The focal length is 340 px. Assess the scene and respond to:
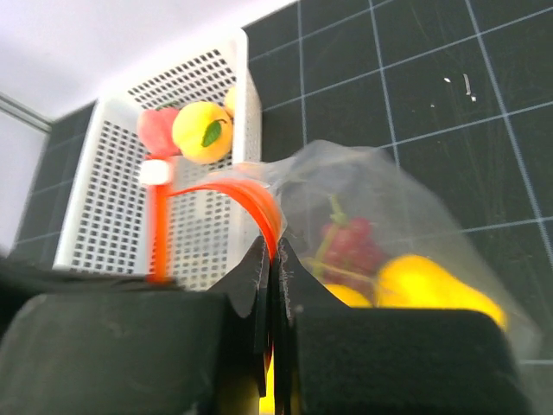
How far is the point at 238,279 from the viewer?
0.311 ft

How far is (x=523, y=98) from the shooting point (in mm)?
320

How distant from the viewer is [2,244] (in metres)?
0.68

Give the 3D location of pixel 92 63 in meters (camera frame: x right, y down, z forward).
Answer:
(-0.374, -0.289, 0.675)

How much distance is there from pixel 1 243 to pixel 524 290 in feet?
2.83

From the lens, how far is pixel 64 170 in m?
0.69

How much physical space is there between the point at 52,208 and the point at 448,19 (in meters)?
0.73

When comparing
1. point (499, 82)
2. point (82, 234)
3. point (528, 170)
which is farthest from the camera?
point (82, 234)

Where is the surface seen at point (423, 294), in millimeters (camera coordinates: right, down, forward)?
(104, 62, 239)

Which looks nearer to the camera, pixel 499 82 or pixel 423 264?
pixel 423 264

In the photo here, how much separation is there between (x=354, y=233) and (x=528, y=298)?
149 mm

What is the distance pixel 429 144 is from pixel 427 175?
34 mm

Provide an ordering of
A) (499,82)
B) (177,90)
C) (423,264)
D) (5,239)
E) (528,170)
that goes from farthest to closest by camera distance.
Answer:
(5,239)
(177,90)
(499,82)
(528,170)
(423,264)

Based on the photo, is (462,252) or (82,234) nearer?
(462,252)

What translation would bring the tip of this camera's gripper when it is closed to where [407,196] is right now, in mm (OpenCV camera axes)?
(132, -28, 187)

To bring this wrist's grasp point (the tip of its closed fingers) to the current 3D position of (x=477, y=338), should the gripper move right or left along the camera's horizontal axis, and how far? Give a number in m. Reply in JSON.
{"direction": "right", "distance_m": 0.022}

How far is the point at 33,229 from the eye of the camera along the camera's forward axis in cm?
66.4

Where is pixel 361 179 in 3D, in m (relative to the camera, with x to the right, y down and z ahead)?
(0.090, -0.030, 0.364)

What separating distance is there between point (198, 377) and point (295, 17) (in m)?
0.58

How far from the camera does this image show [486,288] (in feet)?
0.92

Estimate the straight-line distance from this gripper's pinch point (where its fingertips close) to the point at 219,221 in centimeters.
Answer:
29.9

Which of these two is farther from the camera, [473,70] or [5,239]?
[5,239]

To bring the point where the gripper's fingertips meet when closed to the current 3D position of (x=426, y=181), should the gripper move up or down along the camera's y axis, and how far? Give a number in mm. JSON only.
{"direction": "up", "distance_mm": 43}

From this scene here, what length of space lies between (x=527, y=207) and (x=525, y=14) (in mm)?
213

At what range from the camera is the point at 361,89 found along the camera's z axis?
41.1cm

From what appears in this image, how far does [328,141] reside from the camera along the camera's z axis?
1.335ft

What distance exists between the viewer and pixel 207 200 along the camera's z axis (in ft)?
1.52
